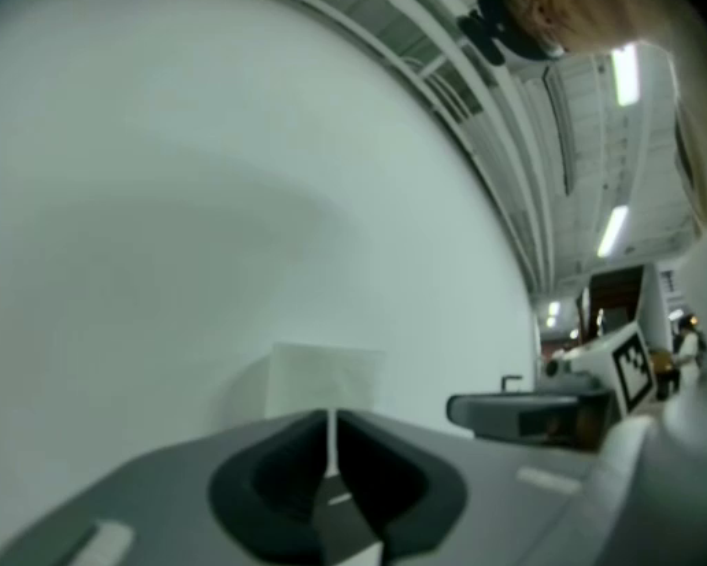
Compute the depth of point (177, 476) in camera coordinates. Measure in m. 0.030 metres.
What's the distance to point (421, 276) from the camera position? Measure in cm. 44.6 centimetres.
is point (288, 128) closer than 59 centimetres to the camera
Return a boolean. True
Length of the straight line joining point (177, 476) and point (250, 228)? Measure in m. 0.225 metres.
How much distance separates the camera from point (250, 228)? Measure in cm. 21.1 centimetres.
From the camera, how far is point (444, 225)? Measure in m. 0.632 metres.
